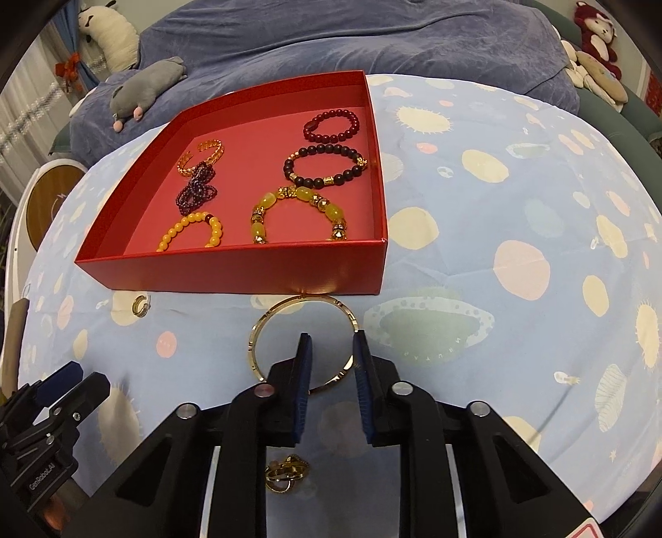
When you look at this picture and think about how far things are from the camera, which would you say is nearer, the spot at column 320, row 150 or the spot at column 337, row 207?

spot at column 337, row 207

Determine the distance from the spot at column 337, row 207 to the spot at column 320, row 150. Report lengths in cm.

8.1

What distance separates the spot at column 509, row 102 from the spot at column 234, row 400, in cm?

47.4

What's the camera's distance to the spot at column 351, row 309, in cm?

14.0

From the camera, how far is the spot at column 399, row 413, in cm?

7.0

